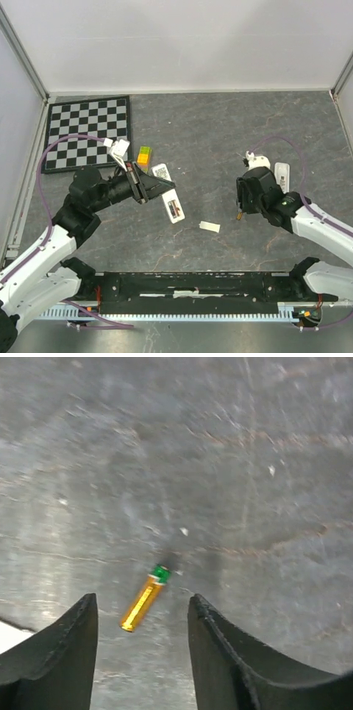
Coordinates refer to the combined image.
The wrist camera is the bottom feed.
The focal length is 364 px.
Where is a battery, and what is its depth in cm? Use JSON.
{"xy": [143, 598], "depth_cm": 20.6}
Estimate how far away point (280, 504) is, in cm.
19.9
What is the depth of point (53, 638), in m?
0.096
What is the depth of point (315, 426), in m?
0.191
